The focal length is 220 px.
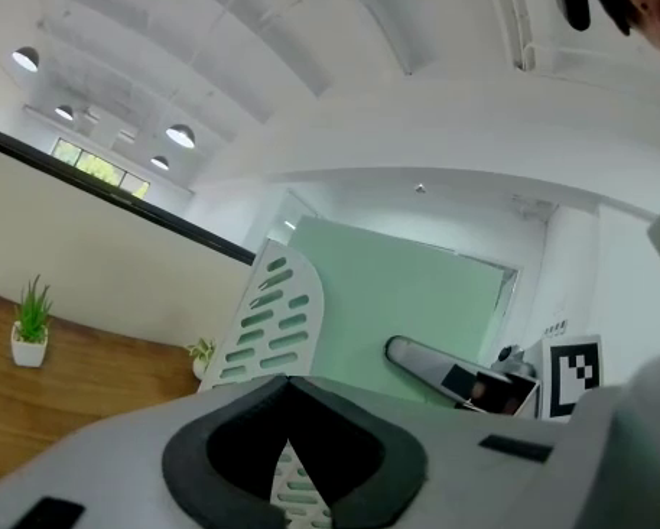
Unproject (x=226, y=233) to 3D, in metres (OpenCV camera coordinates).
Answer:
(-1.767, -0.548, 3.435)

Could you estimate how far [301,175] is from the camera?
2502 mm

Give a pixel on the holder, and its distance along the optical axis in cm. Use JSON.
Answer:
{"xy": [279, 314], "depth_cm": 21.6}

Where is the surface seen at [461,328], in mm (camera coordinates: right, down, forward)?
(118, 56, 182)

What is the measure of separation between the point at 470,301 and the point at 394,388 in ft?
0.33

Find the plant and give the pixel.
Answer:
[31, 327]

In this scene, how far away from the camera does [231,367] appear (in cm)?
21.7

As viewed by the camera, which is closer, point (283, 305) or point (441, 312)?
point (441, 312)

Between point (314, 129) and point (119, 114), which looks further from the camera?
point (119, 114)

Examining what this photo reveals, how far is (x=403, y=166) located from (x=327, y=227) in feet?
5.58

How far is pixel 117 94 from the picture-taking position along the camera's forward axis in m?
2.58

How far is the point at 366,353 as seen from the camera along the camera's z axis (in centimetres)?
19.3

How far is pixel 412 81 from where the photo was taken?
75.40 inches

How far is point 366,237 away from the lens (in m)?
0.23

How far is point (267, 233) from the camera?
3297 millimetres

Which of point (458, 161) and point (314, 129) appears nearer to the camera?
point (458, 161)

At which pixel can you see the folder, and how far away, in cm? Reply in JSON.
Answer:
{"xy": [416, 291], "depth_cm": 20.1}

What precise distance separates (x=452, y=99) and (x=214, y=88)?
3.61 meters

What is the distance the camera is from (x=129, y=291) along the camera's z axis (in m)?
0.33

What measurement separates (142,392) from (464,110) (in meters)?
2.40
